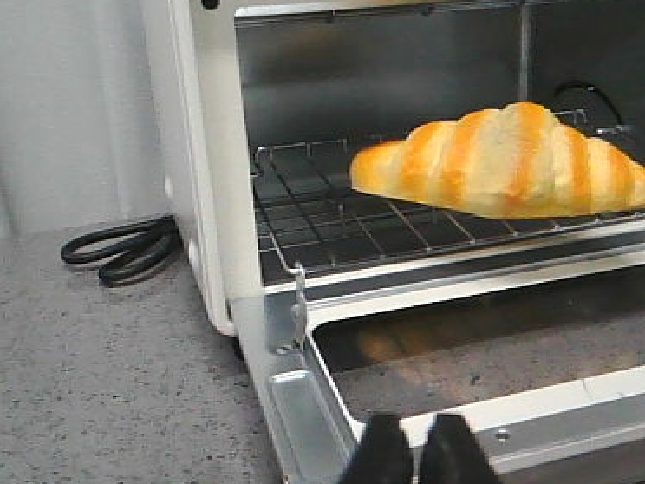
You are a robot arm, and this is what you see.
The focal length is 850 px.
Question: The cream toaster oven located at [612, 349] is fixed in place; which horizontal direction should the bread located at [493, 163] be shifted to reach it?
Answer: Right.

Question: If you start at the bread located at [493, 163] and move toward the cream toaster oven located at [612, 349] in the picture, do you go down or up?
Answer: Down.

